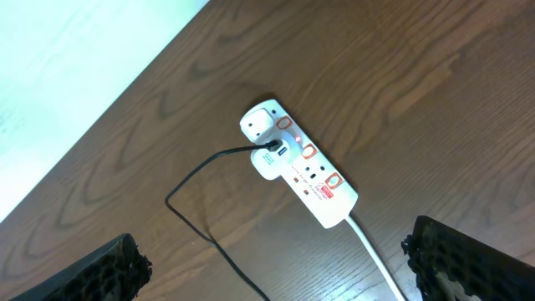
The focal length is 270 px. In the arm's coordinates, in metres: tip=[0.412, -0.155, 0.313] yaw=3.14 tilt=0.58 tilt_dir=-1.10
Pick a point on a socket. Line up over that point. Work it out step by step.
Socket: pixel (322, 188)
Going straight down, the gripper lands at: (326, 190)
Gap right in the image ≈ -0.006 m
Gap up in the image ≈ 0.004 m
Image right, in the arm's axes = (cos(yaw), sin(yaw)) = (cos(3.14), sin(3.14)) = (-1.000, 0.002)
Image up, in the arm's axes = (-sin(yaw), cos(yaw)) = (-0.002, -1.000)
Move = gap right × image right + gap up × image up = -0.006 × (-1.000, 0.002) + 0.004 × (-0.002, -1.000) = (0.006, -0.004) m
Goal = tip + move = (0.412, -0.155) + (0.006, -0.004) = (0.418, -0.159) m
Length of the move = √(0.006² + (-0.004)²) = 0.007 m
Lined up to begin with (within 0.02 m)? 0.007 < 0.02, so yes
